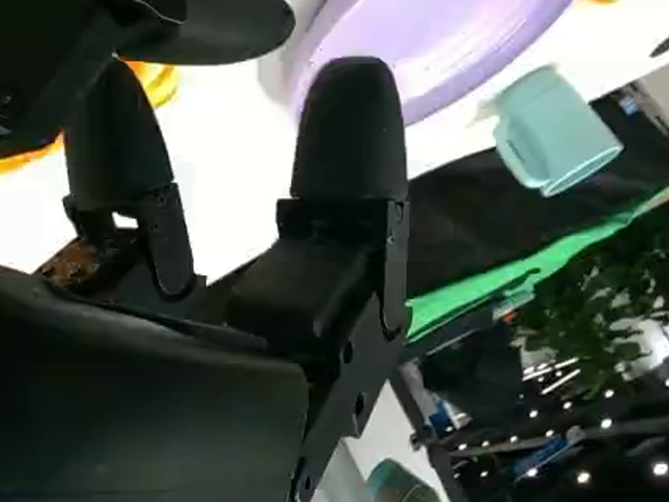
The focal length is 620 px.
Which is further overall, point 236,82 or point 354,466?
point 354,466

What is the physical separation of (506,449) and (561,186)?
483.0 cm

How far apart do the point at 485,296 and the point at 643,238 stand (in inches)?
118.82

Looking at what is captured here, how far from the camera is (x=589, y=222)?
1.053 m

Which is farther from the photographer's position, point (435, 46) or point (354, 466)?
point (354, 466)

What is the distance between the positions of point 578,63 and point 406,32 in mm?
293

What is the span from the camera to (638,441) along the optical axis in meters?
4.327

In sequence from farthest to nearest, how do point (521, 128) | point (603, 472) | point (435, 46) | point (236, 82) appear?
point (603, 472) → point (521, 128) → point (435, 46) → point (236, 82)

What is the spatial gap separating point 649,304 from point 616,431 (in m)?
1.069

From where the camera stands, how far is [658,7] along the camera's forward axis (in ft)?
1.776

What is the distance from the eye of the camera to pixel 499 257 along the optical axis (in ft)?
3.234

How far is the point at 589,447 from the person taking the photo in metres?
4.552

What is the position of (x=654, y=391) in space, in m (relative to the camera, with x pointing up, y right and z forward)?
(-0.926, 2.113, 4.161)

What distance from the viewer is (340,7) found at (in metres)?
0.261

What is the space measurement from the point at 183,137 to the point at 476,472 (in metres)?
5.346

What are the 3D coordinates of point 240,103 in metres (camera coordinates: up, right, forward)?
(0.082, -0.052, 0.335)

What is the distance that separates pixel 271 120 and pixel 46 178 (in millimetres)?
132

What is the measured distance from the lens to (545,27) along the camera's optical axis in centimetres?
38.5

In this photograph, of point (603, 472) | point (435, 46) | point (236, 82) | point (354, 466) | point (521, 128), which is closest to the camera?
point (236, 82)

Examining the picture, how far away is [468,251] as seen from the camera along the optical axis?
0.974 m

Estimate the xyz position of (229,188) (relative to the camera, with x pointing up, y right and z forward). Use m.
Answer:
(0.045, -0.075, 0.435)

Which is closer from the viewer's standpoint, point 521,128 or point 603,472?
point 521,128

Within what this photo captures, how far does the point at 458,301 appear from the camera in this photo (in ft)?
3.488
